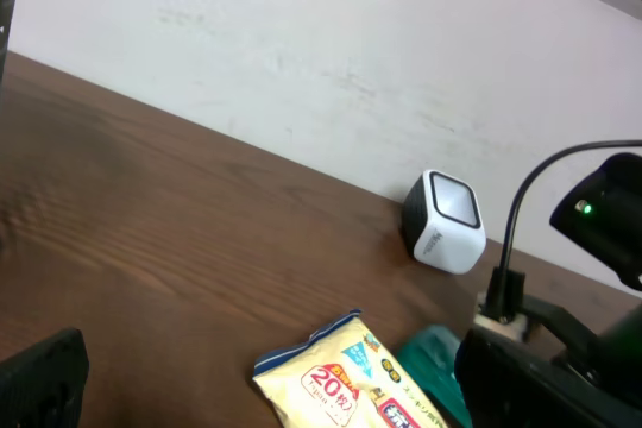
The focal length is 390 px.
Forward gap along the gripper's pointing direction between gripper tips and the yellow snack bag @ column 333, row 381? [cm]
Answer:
Still 11.1 centimetres.
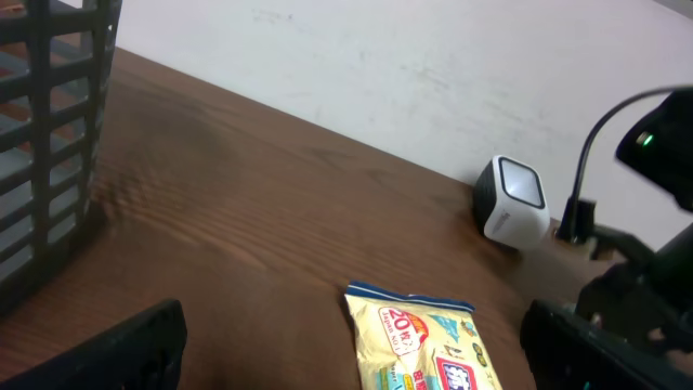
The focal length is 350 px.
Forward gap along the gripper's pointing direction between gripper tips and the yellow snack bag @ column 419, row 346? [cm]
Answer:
Still 11.3 centimetres.
